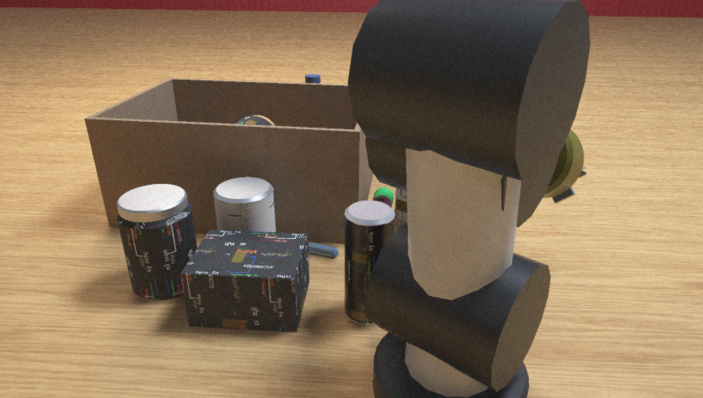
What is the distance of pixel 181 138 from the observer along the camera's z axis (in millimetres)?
681

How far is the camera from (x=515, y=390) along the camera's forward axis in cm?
43.4

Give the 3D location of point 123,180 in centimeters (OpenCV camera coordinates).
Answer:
(-32.8, -2.7, 72.1)

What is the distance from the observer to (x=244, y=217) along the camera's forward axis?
0.608m

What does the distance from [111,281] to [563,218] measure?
66.7cm

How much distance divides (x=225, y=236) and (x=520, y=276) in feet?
1.167

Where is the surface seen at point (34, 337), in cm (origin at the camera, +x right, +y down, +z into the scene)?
(-34.2, 15.0, 53.9)

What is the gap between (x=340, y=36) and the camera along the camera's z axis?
2627mm

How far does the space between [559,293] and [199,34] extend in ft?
8.145

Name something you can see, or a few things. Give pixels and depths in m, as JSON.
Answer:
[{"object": "can", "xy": [363, 252], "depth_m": 0.517}, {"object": "screwdriver", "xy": [322, 250], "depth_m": 0.681}, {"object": "jar", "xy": [157, 239], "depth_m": 0.559}, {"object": "box", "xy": [247, 280], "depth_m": 0.524}]

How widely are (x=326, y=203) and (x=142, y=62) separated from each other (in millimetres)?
1549

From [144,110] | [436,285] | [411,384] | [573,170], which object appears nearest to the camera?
[436,285]

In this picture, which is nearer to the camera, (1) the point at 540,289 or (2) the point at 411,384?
(1) the point at 540,289

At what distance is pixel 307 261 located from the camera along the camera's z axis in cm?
61.4

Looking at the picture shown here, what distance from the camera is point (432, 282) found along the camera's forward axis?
38.2 cm

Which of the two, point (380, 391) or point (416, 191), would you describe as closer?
point (416, 191)

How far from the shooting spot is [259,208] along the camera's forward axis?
2.006 feet

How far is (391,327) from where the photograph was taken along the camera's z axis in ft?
1.396
